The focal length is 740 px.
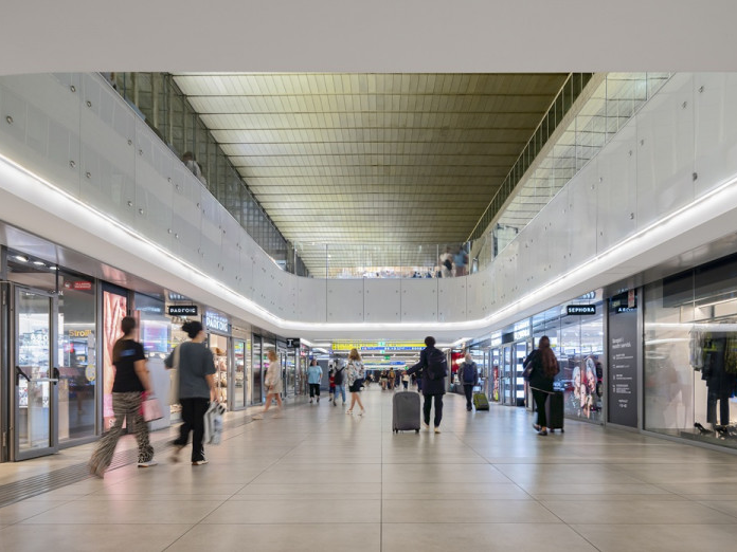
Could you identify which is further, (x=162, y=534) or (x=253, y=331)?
(x=253, y=331)

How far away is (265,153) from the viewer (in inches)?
833

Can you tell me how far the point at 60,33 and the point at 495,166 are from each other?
19364 millimetres

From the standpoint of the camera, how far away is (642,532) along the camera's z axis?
485cm

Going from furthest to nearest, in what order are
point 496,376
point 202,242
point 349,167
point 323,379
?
1. point 323,379
2. point 496,376
3. point 349,167
4. point 202,242

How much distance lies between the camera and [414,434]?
12.8 meters

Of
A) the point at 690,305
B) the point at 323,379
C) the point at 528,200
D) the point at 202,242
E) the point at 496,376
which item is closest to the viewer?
the point at 690,305

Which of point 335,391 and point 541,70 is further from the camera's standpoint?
point 335,391

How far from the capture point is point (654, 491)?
652 cm

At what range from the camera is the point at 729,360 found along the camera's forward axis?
10188 mm

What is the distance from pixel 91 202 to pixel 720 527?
7.04m

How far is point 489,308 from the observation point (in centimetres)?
2295

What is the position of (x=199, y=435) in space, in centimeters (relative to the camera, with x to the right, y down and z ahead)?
(-194, 183, 859)

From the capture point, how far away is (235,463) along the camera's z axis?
28.5ft

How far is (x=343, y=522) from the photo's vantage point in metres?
5.24

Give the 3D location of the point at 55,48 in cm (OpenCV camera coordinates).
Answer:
(-172, -126, 413)

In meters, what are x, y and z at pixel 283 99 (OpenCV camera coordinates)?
(-1.95, -4.05, 17.11)

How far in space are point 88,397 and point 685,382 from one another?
933 centimetres

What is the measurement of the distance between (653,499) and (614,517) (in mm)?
948

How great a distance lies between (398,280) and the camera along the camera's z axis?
28.2 m

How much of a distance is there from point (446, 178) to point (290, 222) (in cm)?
896

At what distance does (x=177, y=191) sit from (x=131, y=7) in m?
8.99

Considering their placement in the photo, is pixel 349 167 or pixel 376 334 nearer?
pixel 349 167
